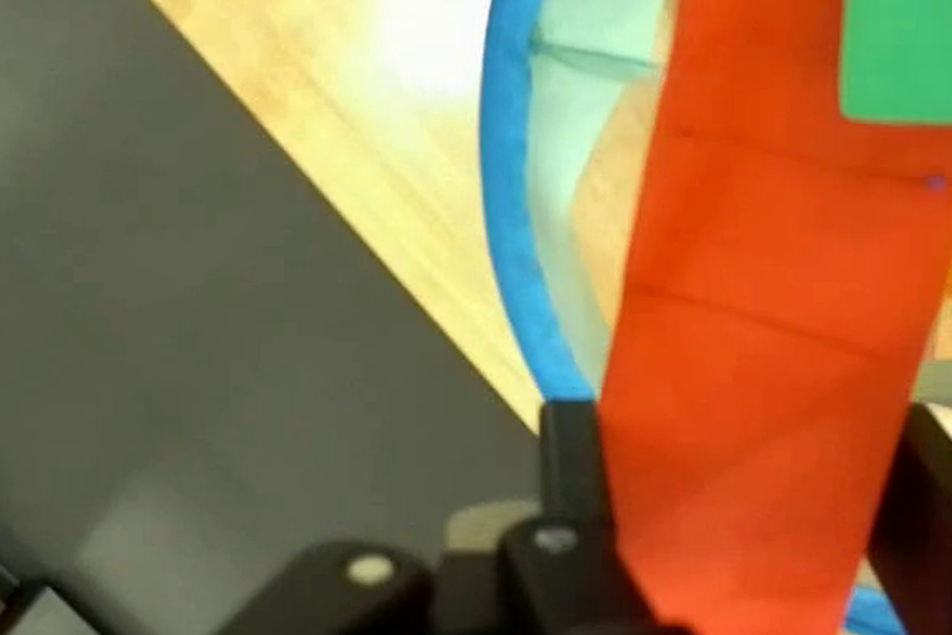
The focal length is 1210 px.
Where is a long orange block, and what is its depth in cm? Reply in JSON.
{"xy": [797, 219], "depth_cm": 14.1}
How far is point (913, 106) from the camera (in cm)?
12.0
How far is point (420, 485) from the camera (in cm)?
218.2
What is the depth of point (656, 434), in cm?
15.3
